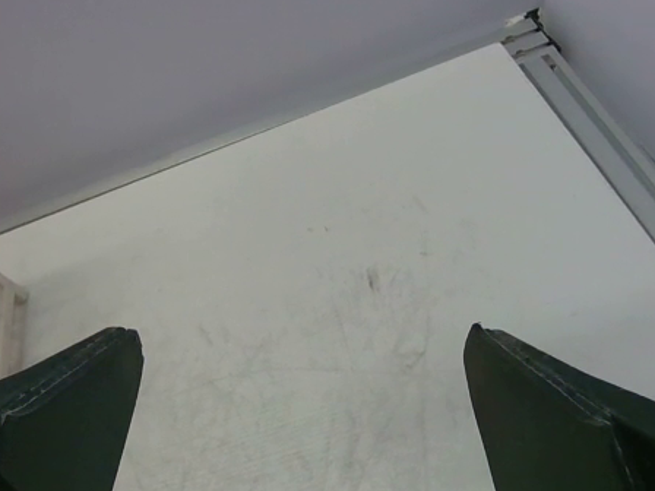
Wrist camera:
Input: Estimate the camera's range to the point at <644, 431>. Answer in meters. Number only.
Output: 0.077
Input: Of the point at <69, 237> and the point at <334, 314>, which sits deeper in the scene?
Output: point at <69, 237>
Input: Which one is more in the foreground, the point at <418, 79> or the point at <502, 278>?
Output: point at <502, 278>
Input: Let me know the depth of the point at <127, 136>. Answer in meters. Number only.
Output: 0.689
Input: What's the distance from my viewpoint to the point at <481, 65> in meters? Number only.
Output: 0.660
